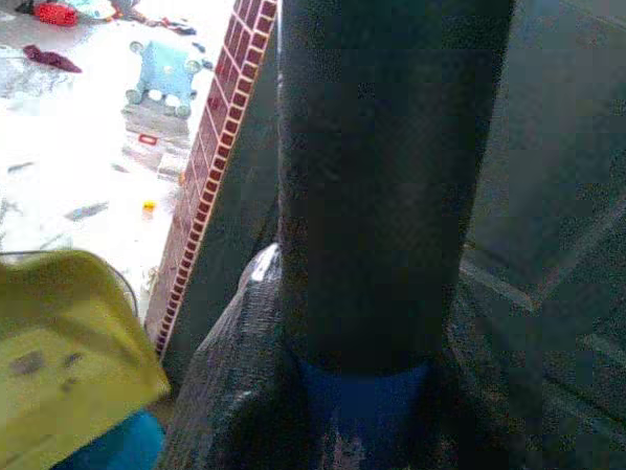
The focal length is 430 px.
From the viewpoint of this photo, the surface at 572,96 is 445 millimetres away.
The surface at 165,315 is more remote from the camera than the surface at 297,325 by 681 millimetres.
When the surface at 583,198 and the surface at 327,342 are compared by distance to the camera, the closer is the surface at 327,342.
A straight line from the surface at 583,198 to the surface at 297,325 would be 517 millimetres long.
Comparing the surface at 569,91 and the surface at 41,222, the smaller distance from the camera belongs to the surface at 569,91.
The real-world distance between the surface at 165,315 and the surface at 41,222 is approximately 667 millimetres.
distance from the surface at 572,96 to the surface at 327,342 is roughly 497 millimetres
